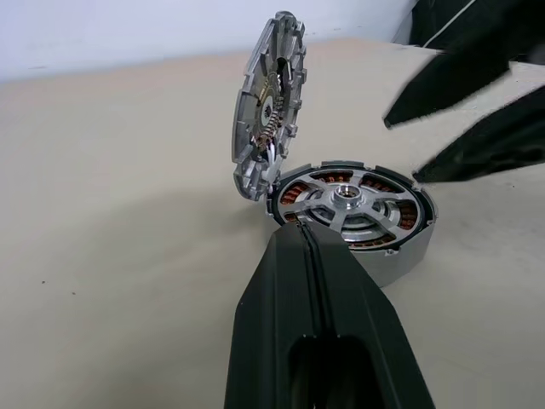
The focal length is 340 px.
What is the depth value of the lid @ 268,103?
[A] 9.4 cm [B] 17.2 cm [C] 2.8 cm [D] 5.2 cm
B
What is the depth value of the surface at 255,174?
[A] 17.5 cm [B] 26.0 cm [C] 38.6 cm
A
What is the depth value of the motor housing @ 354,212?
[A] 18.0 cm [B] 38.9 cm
A
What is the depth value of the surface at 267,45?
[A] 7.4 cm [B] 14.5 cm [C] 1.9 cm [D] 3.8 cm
B
